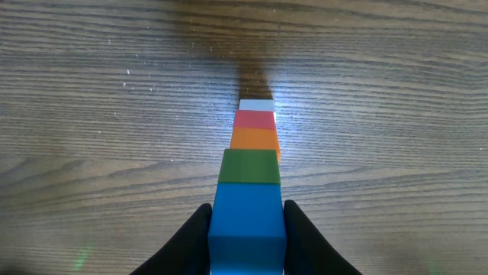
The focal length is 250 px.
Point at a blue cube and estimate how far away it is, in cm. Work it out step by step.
Pixel: (246, 231)
Edges: (210, 228), (284, 228)
Apparent size = 284 - 210 = 74 px
Real size ≈ 2.3 cm
Depth = focal length · real size / apparent size = 250 · 2.3 / 74 = 7.8 cm
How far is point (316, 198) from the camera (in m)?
0.236
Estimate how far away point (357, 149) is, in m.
0.210
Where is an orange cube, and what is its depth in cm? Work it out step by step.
Pixel: (249, 137)
Edges: (232, 133), (278, 146)
Apparent size = √((278 - 232)² + (146 - 133)²) = 48 px
Real size ≈ 2.6 cm
Depth = focal length · real size / apparent size = 250 · 2.6 / 48 = 13.5 cm
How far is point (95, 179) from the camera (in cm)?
23.3
